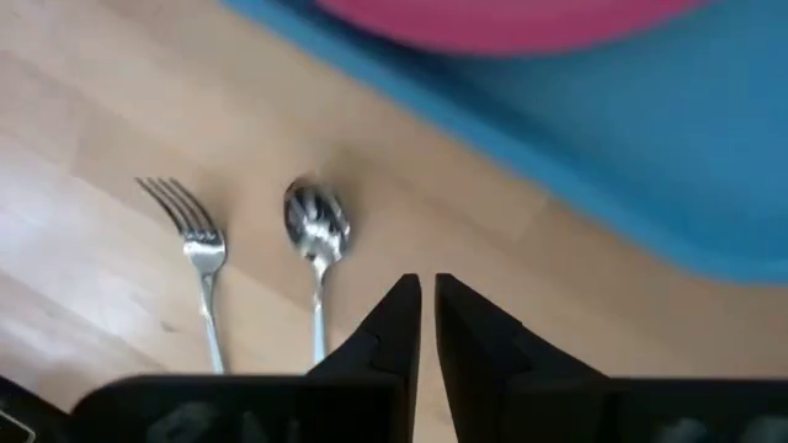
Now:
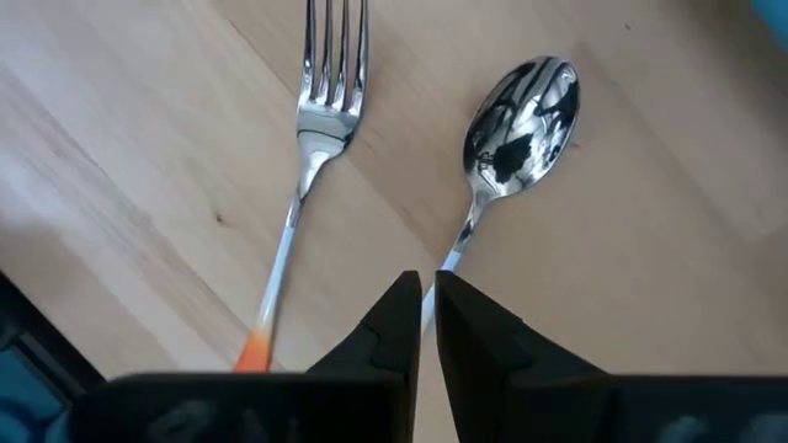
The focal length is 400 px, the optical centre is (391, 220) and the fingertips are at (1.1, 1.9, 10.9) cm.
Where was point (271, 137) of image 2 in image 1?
[175, 264]
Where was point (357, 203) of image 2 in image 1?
[248, 291]
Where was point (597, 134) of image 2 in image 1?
[381, 199]
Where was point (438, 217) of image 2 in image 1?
[300, 285]
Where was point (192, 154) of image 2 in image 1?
[132, 289]
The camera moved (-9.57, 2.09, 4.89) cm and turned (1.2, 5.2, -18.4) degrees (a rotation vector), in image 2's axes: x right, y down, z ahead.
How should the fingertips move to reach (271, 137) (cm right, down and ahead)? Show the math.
Same point in image 1: (175, 264)
Lens distortion: small
Without the rotation = (175, 264) rotated by (-1.2, -5.2, 18.4) degrees = (121, 195)
Disparity in x = 121 - 271 = -150 px
Pixels from centre = 121 - 391 = -270 px
Depth = (focal length * move right - pixels from centre * move ahead) / disparity = (400 * (-9.57) - (-270) * 4.89) / (-150) = (-3828 - (-1320.3)) / (-150) = -2507.7 / (-150) = 16.7 cm
Right of the camera = (x - centre x) * depth / focal length = (271 - 391) * 16.7 / 400 = -5.0 cm
Down from the camera = (y - centre y) * depth / focal length = (137 - 220) * 16.7 / 400 = -3.5 cm
Offset = (right, down, depth) - fingertips = (-5.0, -3.5, 16.7) - (1.1, 1.9, 10.9) = (-6.1, -5.4, 5.8) cm
Between the fingers? no
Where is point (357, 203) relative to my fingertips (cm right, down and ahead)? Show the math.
Same point in image 1: (248, 291)
Lens distortion: small
Without the rotation = (248, 291) rotated by (-1.2, -5.2, 18.4) degrees = (188, 246)
Disparity in x = 188 - 357 = -169 px
Pixels from centre = 188 - 391 = -203 px
Depth = (focal length * move right - pixels from centre * move ahead) / disparity = (400 * (-9.57) - (-203) * 4.89) / (-169) = (-3828 - (-992.67)) / (-169) = -2835.33 / (-169) = 16.8 cm
Right of the camera = (x - centre x) * depth / focal length = (357 - 391) * 16.8 / 400 = -1.4 cm
Down from the camera = (y - centre y) * depth / focal length = (203 - 220) * 16.8 / 400 = -0.7 cm
Offset = (right, down, depth) - fingertips = (-1.4, -0.7, 16.8) - (1.1, 1.9, 10.9) = (-2.5, -2.6, 5.9) cm
Between the fingers? no
